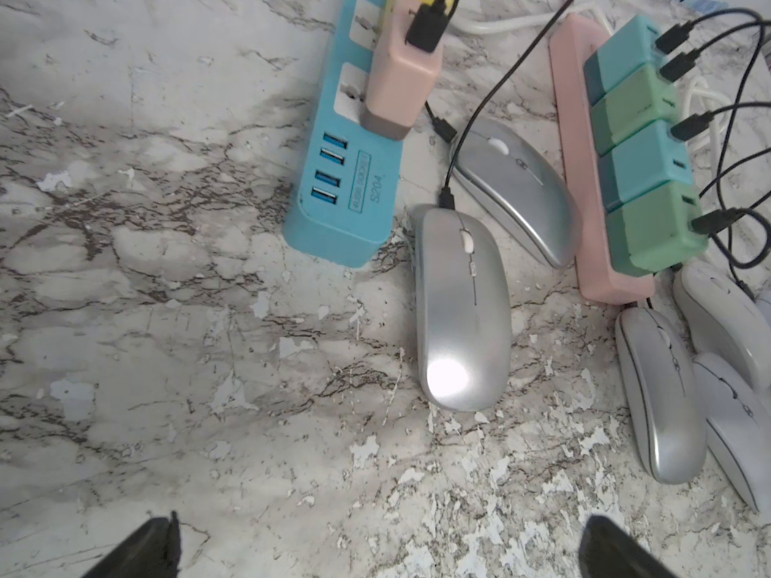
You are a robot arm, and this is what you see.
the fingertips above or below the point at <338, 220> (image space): Below.
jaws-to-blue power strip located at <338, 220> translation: Left by 2 cm / up by 3 cm / forward by 13 cm.
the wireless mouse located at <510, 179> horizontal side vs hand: Right.
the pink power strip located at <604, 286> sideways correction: Right by 16 cm.
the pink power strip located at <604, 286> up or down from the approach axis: Down.
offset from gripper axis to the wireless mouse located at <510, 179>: Right by 9 cm / up by 3 cm.
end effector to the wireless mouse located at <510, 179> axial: 21 cm.
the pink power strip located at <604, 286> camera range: 28 cm.
